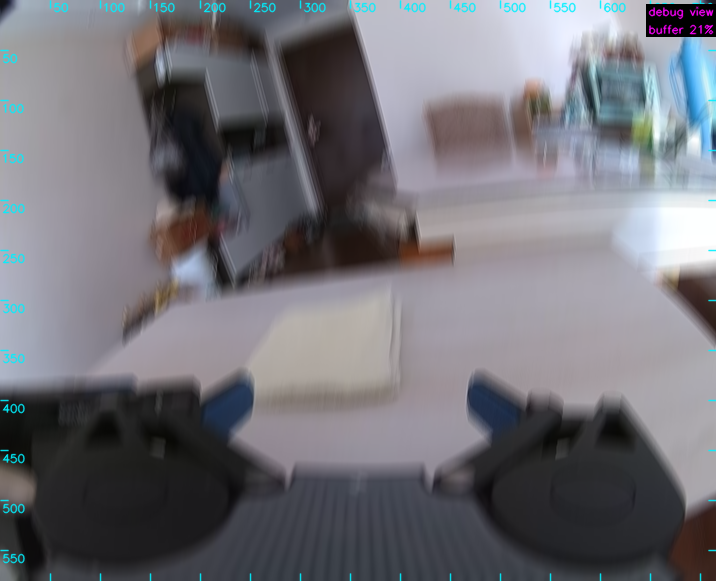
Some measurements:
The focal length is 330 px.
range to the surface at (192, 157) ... 2.03 m
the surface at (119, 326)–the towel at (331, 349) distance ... 1.89 m
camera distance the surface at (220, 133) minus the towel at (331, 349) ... 1.81 m
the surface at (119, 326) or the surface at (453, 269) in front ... the surface at (453, 269)
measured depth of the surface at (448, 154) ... 0.83 m
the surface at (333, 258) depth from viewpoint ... 2.49 m
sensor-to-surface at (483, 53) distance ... 1.29 m
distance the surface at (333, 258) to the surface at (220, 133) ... 1.32 m
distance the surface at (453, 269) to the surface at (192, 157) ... 2.33 m
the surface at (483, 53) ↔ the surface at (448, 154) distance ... 1.09 m
